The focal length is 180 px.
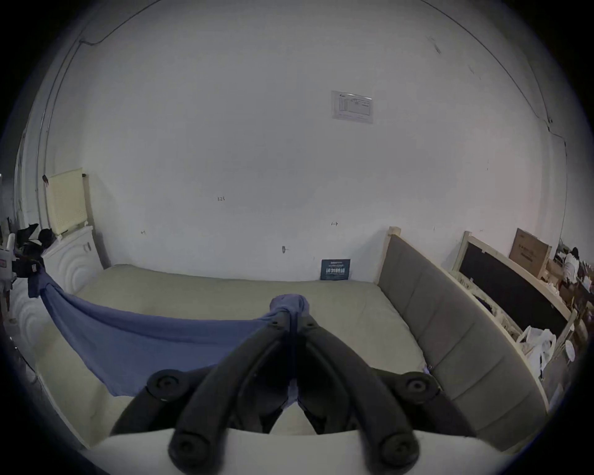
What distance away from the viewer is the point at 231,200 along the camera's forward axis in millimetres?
856

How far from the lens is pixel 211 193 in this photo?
837mm

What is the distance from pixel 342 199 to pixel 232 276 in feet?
2.511

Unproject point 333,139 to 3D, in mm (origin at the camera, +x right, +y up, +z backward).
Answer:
(182, 482, -768)

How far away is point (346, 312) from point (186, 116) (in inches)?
50.88

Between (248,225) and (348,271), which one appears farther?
(348,271)

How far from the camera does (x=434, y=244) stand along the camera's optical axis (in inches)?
38.59

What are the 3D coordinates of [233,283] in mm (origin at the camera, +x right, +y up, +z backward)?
(-364, -259, -939)

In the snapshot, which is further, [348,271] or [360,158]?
[348,271]

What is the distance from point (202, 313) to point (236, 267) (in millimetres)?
354

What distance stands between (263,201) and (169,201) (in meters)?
0.573

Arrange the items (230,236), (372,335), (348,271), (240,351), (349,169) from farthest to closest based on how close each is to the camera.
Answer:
(348,271)
(230,236)
(349,169)
(372,335)
(240,351)

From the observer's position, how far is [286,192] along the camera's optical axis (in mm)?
855

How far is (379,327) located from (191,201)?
111.3cm

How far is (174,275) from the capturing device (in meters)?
0.937

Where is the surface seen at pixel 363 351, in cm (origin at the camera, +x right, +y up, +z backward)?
(24.6, -41.9, -53.3)

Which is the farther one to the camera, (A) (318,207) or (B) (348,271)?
(B) (348,271)

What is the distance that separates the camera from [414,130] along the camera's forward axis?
72.5 cm

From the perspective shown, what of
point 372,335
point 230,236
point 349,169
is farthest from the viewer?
point 230,236

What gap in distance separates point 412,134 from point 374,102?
0.914 feet

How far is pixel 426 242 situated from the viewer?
968 mm

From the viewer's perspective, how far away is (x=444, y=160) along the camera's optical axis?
776 millimetres

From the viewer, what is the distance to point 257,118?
716mm
